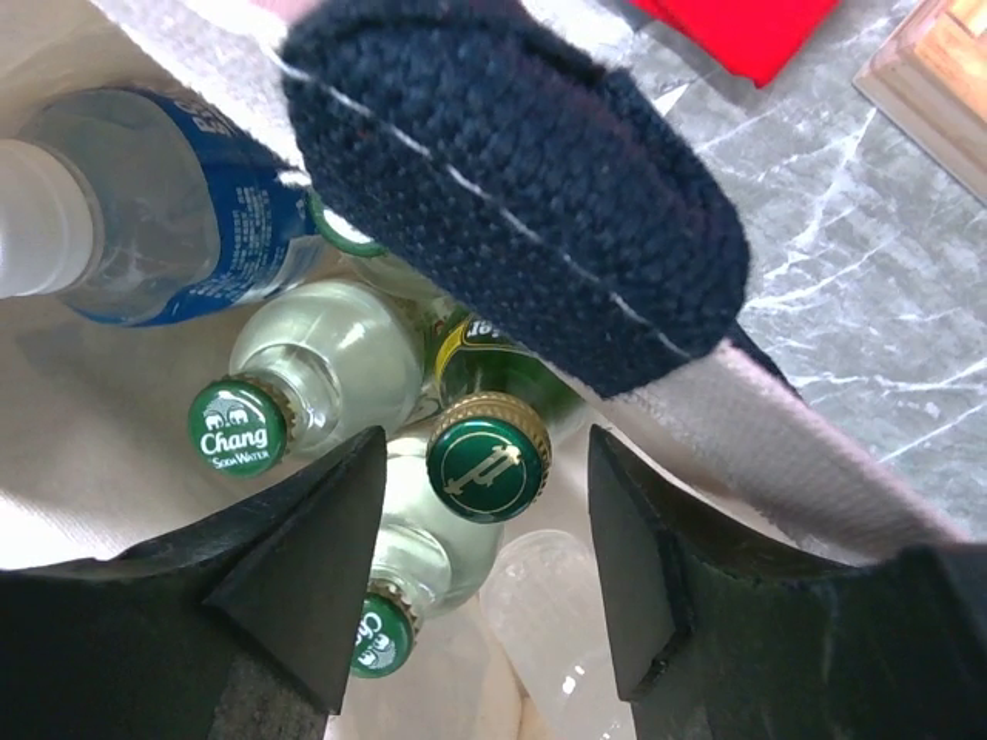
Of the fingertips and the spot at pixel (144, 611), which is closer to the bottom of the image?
the spot at pixel (144, 611)
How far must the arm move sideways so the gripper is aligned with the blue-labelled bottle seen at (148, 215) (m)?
0.075 metres to the left
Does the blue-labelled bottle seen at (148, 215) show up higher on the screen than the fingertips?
yes
